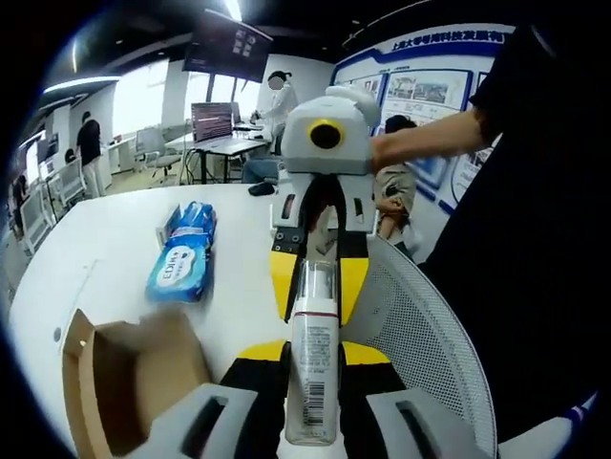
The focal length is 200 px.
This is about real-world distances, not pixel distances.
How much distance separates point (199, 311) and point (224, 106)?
1.128 m

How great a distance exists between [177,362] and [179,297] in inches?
4.16

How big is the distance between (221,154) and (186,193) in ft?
0.895

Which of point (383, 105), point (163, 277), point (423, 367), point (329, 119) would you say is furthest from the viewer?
point (383, 105)

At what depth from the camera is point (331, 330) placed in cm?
10.6

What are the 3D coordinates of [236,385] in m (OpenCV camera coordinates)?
(-0.030, 0.052, 0.060)

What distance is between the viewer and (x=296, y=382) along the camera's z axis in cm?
8.7

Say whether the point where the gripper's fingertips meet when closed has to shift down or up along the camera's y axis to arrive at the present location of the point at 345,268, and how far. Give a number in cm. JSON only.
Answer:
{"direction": "up", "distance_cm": 3.8}

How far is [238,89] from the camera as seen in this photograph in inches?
49.01

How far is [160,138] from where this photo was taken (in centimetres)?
177.7

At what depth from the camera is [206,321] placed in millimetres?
281

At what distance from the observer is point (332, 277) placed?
13.6cm

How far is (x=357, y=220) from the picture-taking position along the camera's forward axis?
151 mm

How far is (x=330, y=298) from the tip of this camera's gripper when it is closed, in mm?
24

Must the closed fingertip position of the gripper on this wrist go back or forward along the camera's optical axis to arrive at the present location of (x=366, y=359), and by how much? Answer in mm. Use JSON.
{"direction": "back", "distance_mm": 38}

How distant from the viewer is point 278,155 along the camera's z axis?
73.15 inches

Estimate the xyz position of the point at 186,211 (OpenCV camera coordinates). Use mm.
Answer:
(-312, -92, 414)

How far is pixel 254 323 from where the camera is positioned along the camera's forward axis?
30.1 cm

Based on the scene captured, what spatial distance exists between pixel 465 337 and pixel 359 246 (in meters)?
0.175

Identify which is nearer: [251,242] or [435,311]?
[435,311]

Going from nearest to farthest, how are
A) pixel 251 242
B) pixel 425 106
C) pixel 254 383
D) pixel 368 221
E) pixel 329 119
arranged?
pixel 254 383 < pixel 329 119 < pixel 368 221 < pixel 251 242 < pixel 425 106

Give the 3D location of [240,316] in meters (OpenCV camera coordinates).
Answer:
(-0.124, 0.111, 0.306)

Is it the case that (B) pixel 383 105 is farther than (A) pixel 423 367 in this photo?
Yes

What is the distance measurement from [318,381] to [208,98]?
48.71 inches

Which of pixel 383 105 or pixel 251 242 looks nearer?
pixel 251 242

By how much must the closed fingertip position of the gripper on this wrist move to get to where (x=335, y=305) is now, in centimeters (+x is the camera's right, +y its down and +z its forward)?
(1.5, -1.6, -0.6)

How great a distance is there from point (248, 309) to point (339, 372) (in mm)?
262
